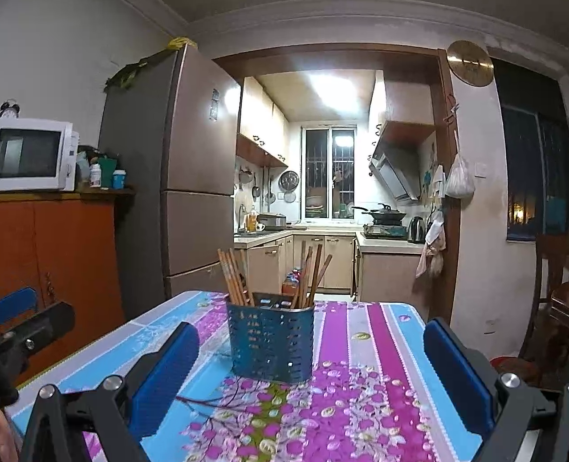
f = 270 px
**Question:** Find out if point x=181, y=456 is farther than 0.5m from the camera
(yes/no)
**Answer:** No.

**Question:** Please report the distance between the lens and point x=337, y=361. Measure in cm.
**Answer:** It's about 47.5cm away.

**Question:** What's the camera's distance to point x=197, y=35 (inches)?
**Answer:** Roughly 66.8in.

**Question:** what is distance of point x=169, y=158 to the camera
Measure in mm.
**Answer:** 1012mm, roughly.

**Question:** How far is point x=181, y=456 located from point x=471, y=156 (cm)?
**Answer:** They're about 177.9cm apart.

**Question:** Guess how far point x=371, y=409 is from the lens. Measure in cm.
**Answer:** It's 32.6cm away.

